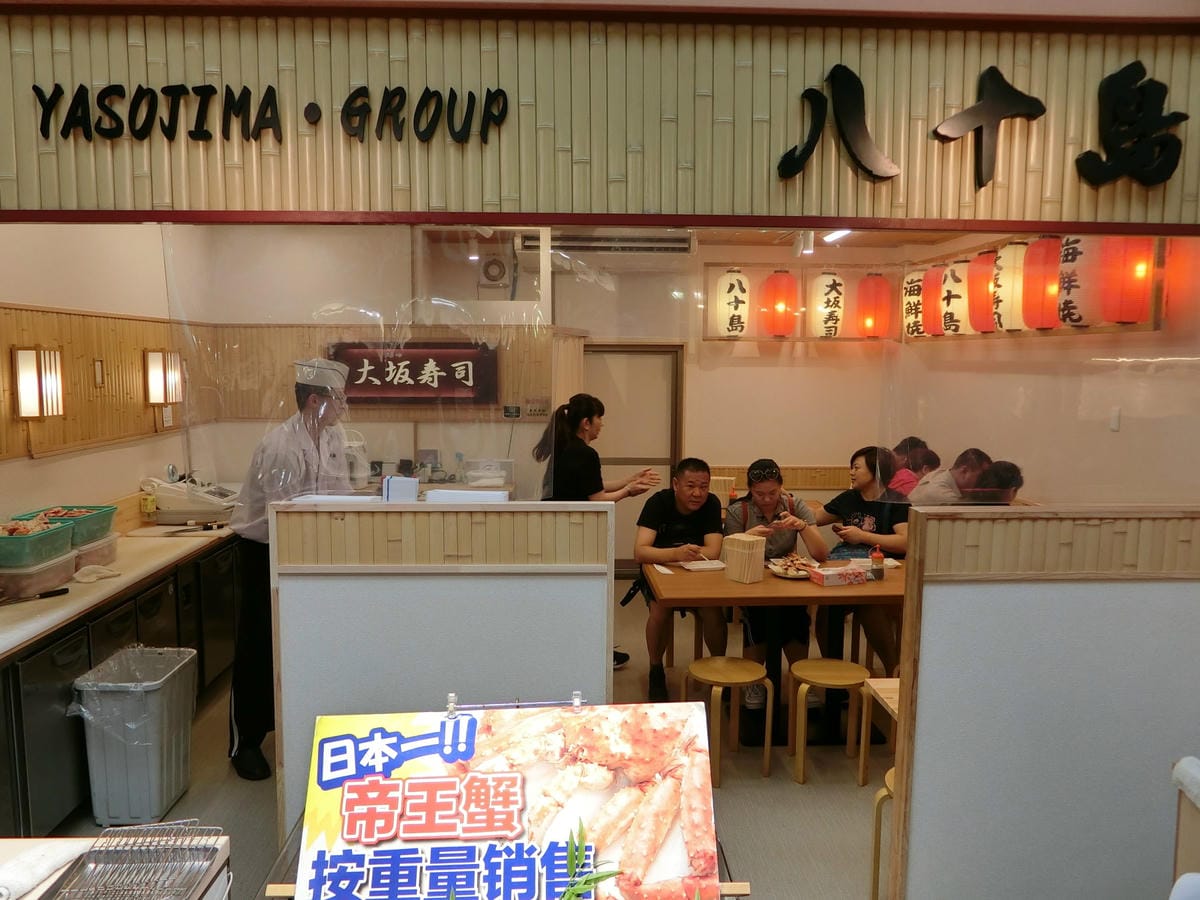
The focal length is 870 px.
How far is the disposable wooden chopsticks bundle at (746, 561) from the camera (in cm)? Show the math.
Endpoints: (743, 533), (743, 583)
Physical span ≈ 24.7 cm
Span in pixels = 583 − 533 = 50 px
Distance = focal length × physical span / span in pixels = 870 × 24.7 / 50 = 429.8 cm
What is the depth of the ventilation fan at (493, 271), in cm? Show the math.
Endpoints: (478, 268), (514, 268)
Physical span ≈ 27.3 cm
Span in pixels = 514 − 478 = 36 px
Distance = focal length × physical span / span in pixels = 870 × 27.3 / 36 = 659.8 cm
